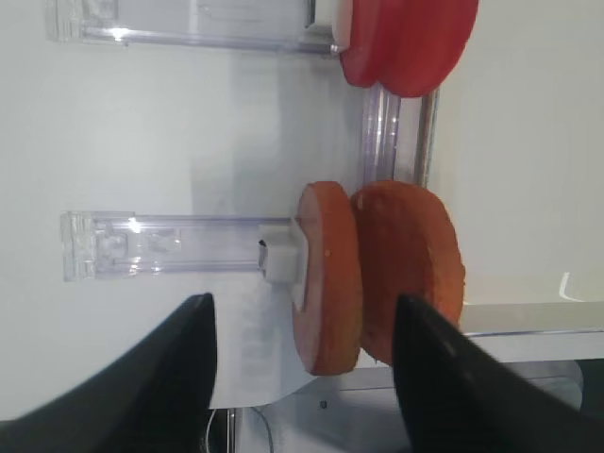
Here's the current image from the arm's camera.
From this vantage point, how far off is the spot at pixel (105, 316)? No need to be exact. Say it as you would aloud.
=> twenty-seven centimetres
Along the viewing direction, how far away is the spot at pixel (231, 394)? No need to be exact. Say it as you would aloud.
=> thirty centimetres
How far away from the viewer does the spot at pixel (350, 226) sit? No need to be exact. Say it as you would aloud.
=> nineteen centimetres
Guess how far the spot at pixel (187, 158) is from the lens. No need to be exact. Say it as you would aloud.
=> twenty-six centimetres
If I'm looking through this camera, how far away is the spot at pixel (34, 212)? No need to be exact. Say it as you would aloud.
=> twenty-six centimetres
